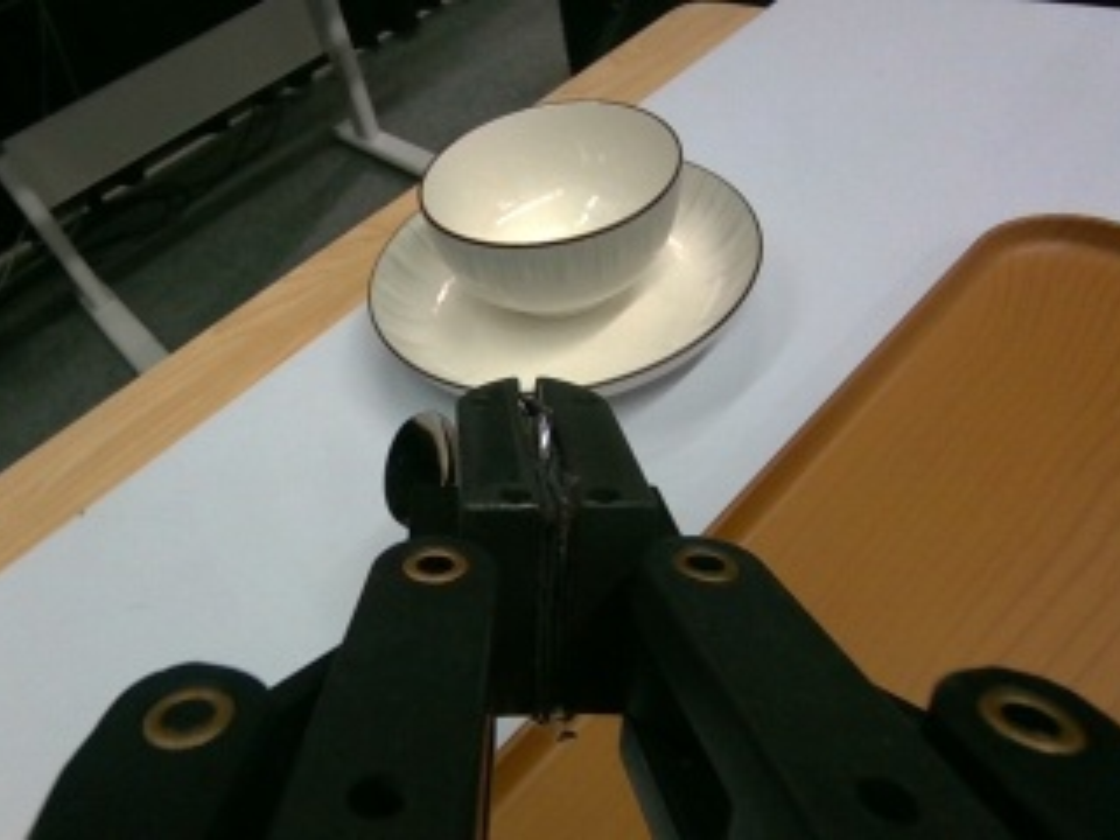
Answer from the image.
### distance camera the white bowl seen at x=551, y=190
37.3 centimetres

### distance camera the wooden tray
25.2 centimetres

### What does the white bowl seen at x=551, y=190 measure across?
10.8 centimetres

